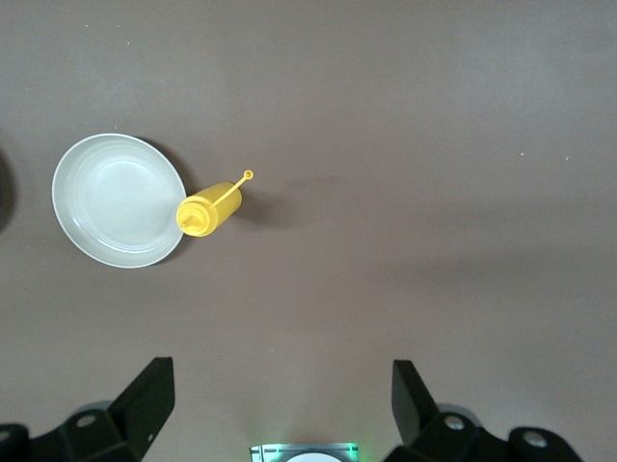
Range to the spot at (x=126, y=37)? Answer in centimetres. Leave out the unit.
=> 50.3
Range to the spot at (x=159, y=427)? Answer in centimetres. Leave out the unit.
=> 13.7
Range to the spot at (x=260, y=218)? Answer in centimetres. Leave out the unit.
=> 56.1
